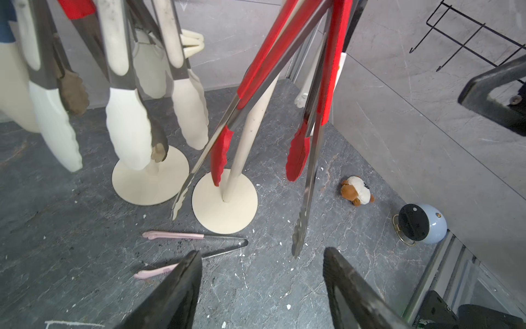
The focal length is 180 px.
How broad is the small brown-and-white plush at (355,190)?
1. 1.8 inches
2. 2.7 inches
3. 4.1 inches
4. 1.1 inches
2
